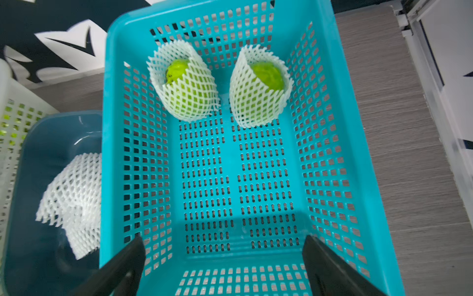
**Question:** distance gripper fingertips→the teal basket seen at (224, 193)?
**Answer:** My estimate: 16.6cm.

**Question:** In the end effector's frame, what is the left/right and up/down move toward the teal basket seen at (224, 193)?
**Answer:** Move the gripper 0.8cm left and 8.7cm down.

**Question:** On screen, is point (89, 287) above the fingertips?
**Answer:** No.

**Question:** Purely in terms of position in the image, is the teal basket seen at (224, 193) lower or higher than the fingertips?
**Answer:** The teal basket seen at (224, 193) is higher in the image.

